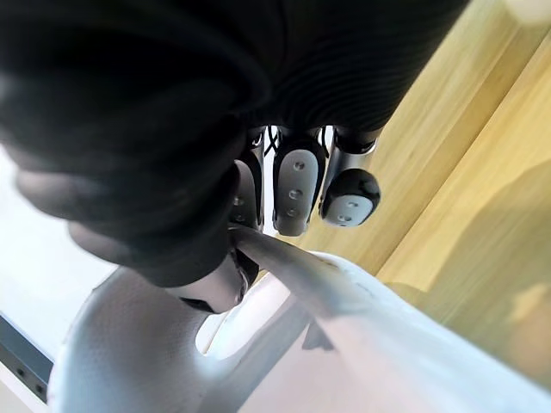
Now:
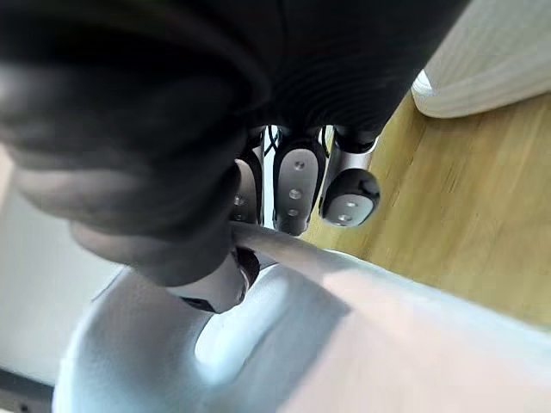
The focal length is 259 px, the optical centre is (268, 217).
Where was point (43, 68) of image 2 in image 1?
on the gripper
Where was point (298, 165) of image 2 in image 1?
moved
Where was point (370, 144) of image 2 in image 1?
on the gripper
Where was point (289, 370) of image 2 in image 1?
out of view
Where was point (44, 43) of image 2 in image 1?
on the gripper
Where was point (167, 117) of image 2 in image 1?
on the gripper
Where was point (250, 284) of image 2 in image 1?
on the gripper
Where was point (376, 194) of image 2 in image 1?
on the gripper
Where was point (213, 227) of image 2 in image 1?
on the gripper
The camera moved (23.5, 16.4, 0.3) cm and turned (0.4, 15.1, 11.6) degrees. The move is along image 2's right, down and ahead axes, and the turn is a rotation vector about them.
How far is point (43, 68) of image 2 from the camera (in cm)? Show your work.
In image 1: it moves with the camera, so can't triangulate
Depth by eye ≈ 3.4 cm
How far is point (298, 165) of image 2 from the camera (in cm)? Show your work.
In image 1: it moved, so can't triangulate
Depth by eye ≈ 9.6 cm
